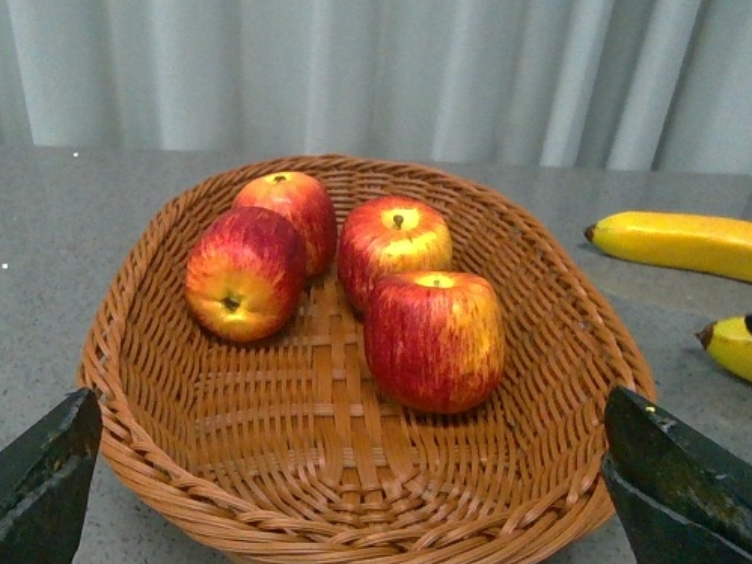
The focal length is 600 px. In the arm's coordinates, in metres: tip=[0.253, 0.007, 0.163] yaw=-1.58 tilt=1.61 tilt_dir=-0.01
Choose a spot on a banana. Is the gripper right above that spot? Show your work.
Banana: pixel (703, 243)
Spot straight below the gripper: below the picture
Gap right in the picture ≈ 0.298 m
Gap up in the picture ≈ 0.318 m
Picture right, in the arm's axes = (cos(yaw), sin(yaw)) = (cos(-1.58), sin(-1.58)) = (-0.009, -1.000)
Picture up, in the arm's axes = (-sin(yaw), cos(yaw)) = (1.000, -0.009)
Move = gap right · picture right + gap up · picture up = 0.298 · (-0.009, -1.000) + 0.318 · (1.000, -0.009) = (0.315, -0.301) m
New position = tip + move = (0.253, 0.007) + (0.315, -0.301) = (0.568, -0.294) m
Length of the move = √(0.315² + (-0.301)²) = 0.436 m
Lined up (within 0.02 m)? 0.436 ≥ 0.02, so no
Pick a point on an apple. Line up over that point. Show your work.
Apple: pixel (434, 349)
Spot straight below the gripper: below the picture
Gap right in the picture ≈ 0.057 m
Gap up in the picture ≈ 0.137 m
Picture right, in the arm's axes = (cos(yaw), sin(yaw)) = (cos(-1.58), sin(-1.58)) = (-0.009, -1.000)
Picture up, in the arm's axes = (-sin(yaw), cos(yaw)) = (1.000, -0.009)
Move = gap right · picture right + gap up · picture up = 0.057 · (-0.009, -1.000) + 0.137 · (1.000, -0.009) = (0.136, -0.058) m
New position = tip + move = (0.253, 0.007) + (0.136, -0.058) = (0.389, -0.051) m
Length of the move = √(0.136² + (-0.058)²) = 0.148 m
Lined up already (within 0.02 m)? 0.148 ≥ 0.02, so no
